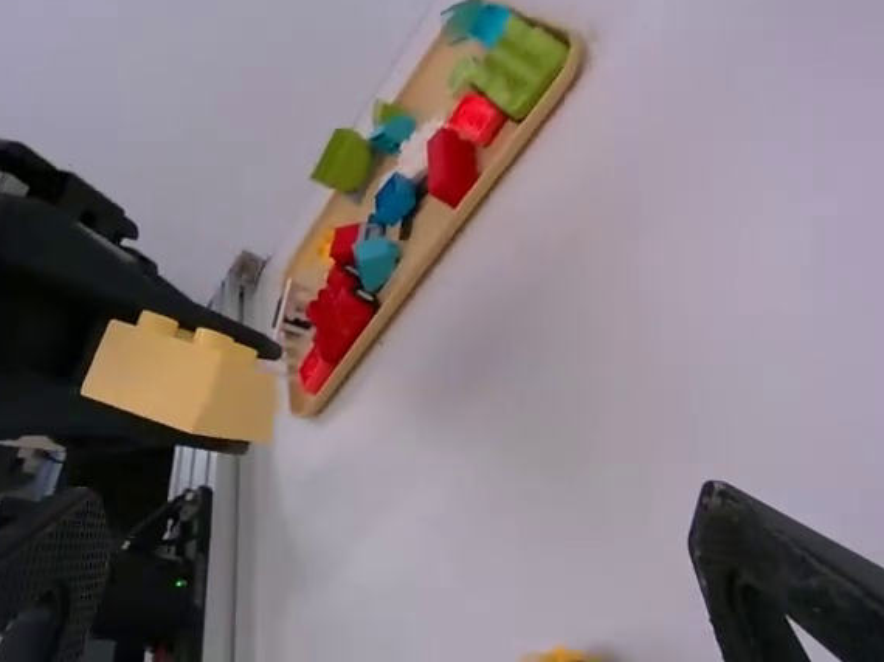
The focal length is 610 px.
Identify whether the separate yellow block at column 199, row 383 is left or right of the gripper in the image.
Left
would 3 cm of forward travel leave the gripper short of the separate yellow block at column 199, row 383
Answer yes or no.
Yes
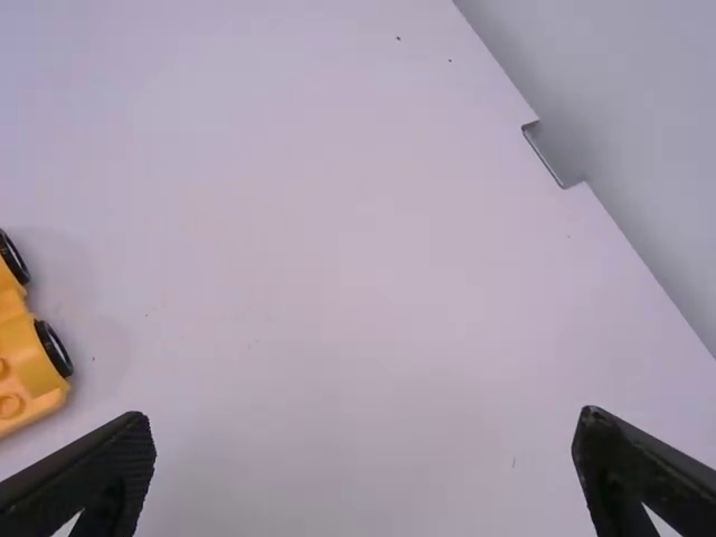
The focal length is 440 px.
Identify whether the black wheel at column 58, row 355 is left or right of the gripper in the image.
Left
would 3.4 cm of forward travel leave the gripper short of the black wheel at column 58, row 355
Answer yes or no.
Yes
